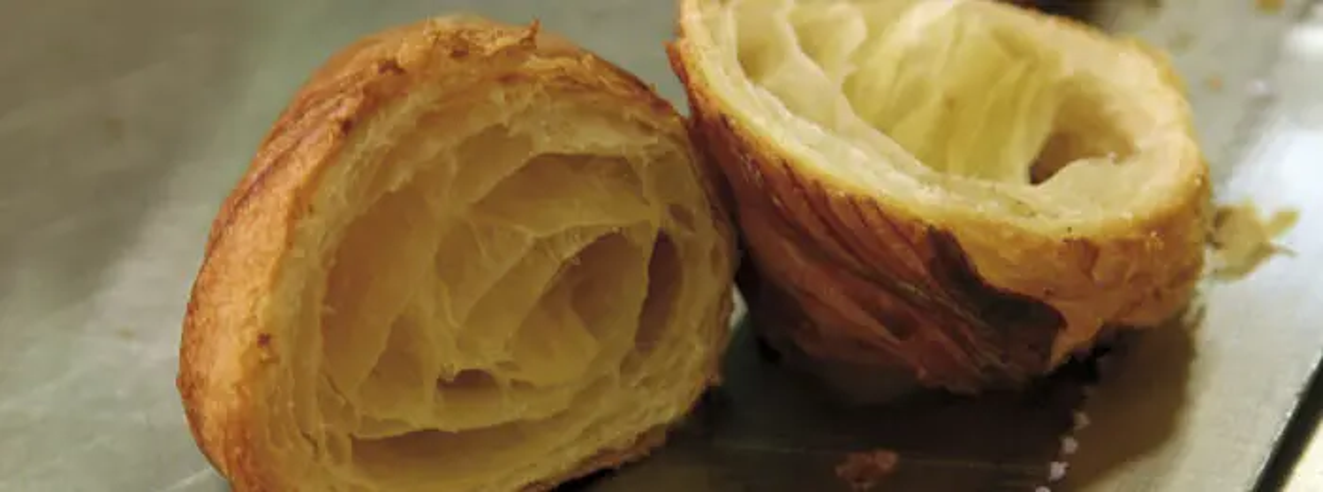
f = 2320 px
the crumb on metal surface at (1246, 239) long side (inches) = 0.5
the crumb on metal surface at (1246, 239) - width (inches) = 0.3
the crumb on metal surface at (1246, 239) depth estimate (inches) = 11.4
